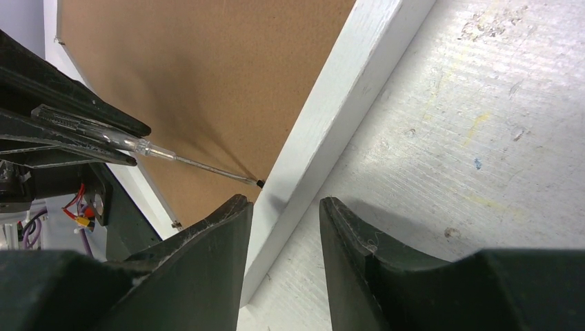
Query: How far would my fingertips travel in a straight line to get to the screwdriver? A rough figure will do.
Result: 5 in
